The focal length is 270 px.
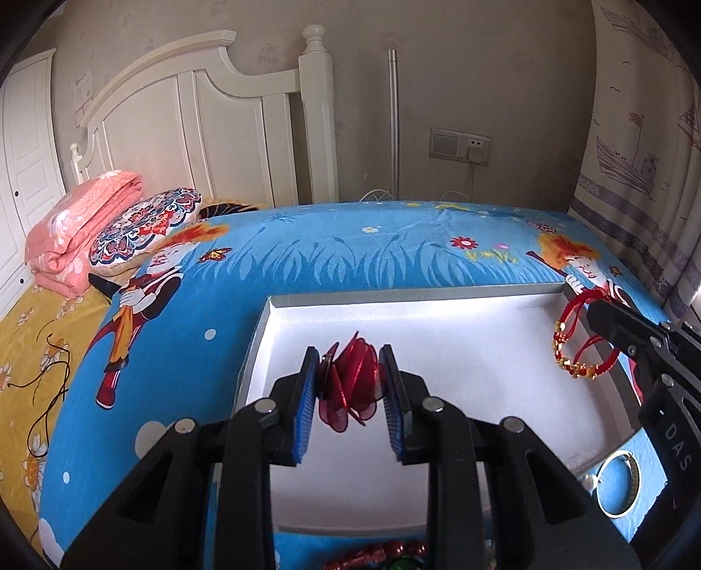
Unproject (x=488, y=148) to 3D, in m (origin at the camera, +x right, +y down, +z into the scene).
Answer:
(0.388, -0.390, 0.610)

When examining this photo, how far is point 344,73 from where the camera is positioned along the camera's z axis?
558 mm

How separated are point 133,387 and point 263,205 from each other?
730 millimetres

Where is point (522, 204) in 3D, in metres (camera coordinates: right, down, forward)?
(0.530, -0.258, 0.680)

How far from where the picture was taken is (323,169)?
689 millimetres

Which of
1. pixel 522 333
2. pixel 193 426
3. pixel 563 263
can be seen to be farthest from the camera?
pixel 563 263

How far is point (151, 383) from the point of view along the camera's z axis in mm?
181

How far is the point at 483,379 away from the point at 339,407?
0.438 feet

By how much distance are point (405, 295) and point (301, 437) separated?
0.16 m

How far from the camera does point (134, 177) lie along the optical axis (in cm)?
76.2

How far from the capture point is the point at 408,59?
1.656 feet

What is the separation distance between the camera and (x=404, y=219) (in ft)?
1.25

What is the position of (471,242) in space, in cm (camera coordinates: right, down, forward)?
(16.4, -6.2, 33.5)

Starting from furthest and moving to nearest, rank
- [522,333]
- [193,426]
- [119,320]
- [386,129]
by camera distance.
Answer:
[386,129], [119,320], [522,333], [193,426]

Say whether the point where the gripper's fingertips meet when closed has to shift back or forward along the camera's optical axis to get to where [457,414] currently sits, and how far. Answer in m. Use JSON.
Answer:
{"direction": "back", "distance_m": 0.059}

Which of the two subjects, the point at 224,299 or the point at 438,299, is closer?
the point at 438,299

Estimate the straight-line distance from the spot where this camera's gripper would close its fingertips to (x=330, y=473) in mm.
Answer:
77

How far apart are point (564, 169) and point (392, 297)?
80.3cm

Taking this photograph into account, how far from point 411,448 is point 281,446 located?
36mm

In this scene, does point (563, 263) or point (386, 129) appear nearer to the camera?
point (563, 263)

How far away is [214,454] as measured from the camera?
0.06 metres

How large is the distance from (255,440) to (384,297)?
17.0 centimetres

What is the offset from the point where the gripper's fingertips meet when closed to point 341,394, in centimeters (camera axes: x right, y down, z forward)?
(-0.3, 0.5, -3.5)

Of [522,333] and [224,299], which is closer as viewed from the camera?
[522,333]

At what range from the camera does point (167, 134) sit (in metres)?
0.68

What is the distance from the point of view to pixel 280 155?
700 mm

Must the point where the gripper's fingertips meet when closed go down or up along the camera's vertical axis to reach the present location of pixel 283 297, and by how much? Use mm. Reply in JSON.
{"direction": "up", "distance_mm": 28}
